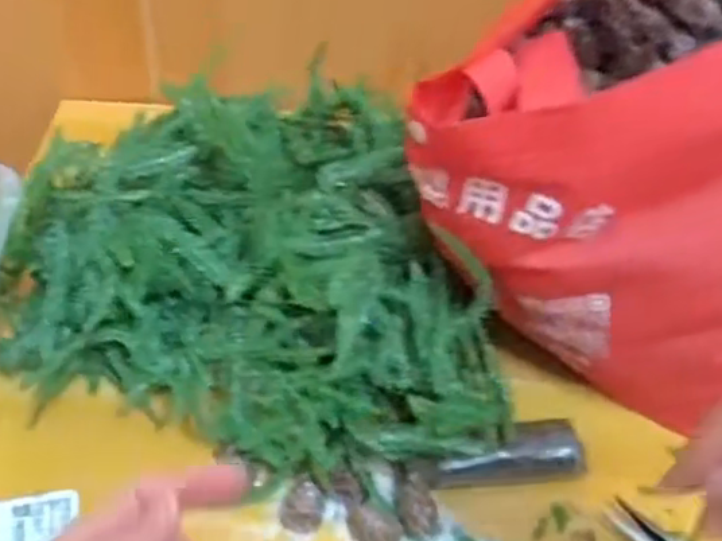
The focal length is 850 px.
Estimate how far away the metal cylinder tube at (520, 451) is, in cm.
50.8
